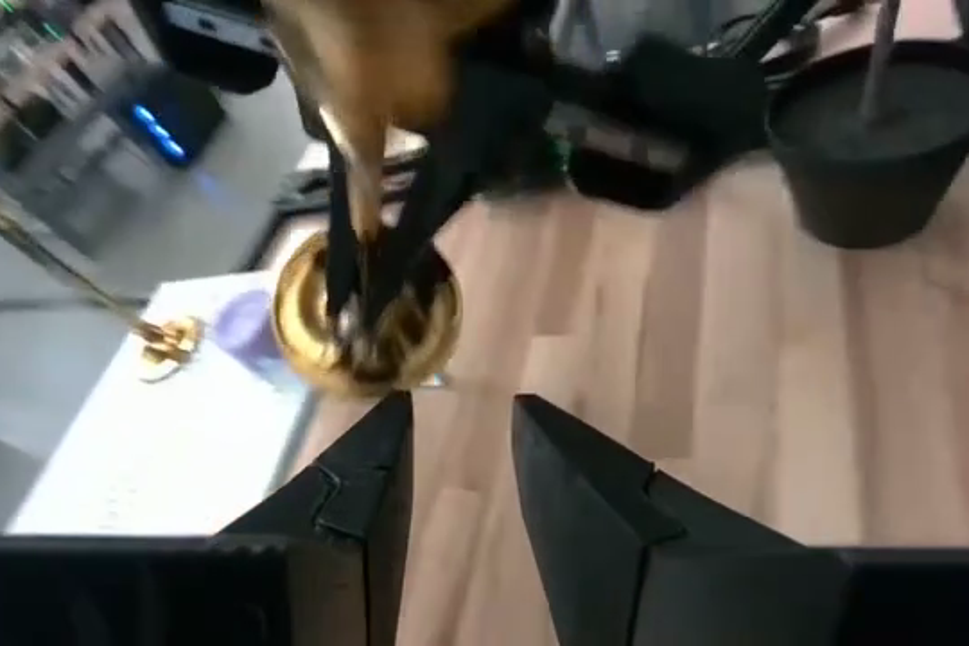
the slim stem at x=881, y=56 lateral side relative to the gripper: right
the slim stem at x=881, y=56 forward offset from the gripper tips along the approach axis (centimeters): 29.8
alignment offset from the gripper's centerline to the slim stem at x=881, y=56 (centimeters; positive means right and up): [28.2, 9.2]
